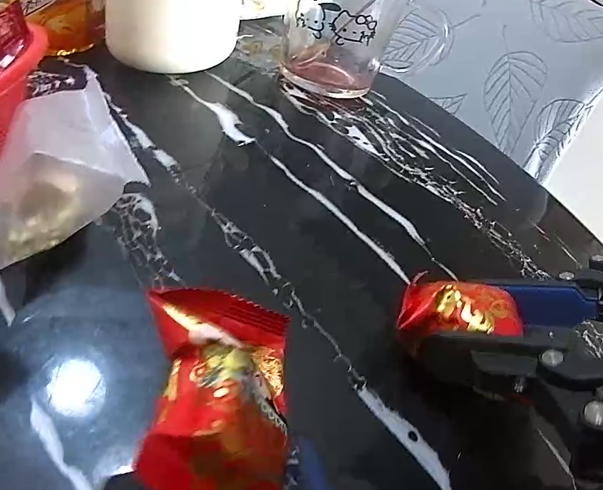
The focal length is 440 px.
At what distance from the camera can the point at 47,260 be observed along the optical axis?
0.153 m

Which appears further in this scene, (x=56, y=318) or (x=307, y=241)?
(x=307, y=241)

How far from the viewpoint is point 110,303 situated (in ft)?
0.482

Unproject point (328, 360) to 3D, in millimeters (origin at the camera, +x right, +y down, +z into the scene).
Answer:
(10, 41, 153)

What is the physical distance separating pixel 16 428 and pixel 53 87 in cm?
24.0

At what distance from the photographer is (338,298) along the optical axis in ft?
0.572

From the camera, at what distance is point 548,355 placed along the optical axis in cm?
10.8

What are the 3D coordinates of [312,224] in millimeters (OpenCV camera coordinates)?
(5, -9, 203)

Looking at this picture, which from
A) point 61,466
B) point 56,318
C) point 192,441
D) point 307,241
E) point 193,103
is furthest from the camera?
point 193,103

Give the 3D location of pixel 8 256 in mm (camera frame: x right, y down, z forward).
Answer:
(-105, 0, 133)

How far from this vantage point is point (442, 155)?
294mm

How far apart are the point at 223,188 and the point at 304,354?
94 millimetres

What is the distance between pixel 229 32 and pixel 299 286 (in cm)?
21.2

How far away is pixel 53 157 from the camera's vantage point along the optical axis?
134mm

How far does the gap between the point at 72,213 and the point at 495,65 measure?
57.1cm

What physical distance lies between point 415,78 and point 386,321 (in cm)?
51.6

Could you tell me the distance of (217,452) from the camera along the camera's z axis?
8.3cm

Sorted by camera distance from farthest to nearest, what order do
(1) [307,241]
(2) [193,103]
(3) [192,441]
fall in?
(2) [193,103], (1) [307,241], (3) [192,441]

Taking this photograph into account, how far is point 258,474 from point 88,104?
0.536 feet

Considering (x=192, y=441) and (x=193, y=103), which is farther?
(x=193, y=103)

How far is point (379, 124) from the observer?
300 millimetres

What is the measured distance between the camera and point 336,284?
0.590 ft

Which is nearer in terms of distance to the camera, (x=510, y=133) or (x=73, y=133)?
(x=73, y=133)
